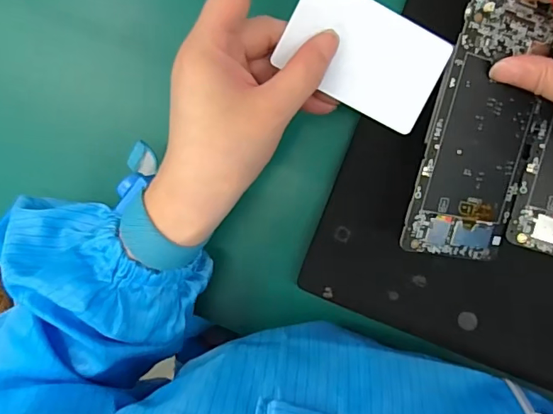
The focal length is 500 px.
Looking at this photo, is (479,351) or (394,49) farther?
(479,351)

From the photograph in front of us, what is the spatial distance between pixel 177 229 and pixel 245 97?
72 millimetres

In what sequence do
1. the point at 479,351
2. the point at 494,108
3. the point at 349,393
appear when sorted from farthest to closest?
1. the point at 479,351
2. the point at 494,108
3. the point at 349,393

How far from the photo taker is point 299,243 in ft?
1.11

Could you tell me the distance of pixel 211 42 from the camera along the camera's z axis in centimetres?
22.3

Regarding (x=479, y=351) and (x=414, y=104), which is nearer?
(x=414, y=104)

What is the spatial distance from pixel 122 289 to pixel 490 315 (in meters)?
0.22

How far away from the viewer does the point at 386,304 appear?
32.5 centimetres

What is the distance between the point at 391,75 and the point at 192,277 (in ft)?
0.52

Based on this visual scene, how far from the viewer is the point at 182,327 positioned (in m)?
0.28

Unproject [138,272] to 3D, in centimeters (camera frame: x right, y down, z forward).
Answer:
(-6.8, 3.1, 25.1)

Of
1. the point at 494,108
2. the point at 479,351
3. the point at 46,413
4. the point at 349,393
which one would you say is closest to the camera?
the point at 46,413

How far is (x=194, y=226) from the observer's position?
0.792 feet

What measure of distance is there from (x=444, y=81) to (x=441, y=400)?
6.48 inches

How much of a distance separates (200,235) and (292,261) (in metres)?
0.11

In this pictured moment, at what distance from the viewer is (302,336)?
0.28 m

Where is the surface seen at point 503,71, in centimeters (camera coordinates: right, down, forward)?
(12.5, -7.5, 26.9)

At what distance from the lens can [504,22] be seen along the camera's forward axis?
26.9 centimetres

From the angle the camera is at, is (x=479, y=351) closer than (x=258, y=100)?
No

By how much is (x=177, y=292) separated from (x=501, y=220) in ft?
0.65

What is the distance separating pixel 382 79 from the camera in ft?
0.87

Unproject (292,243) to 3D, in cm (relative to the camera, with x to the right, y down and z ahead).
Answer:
(1.1, 2.3, 34.0)

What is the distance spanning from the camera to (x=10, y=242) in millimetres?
261
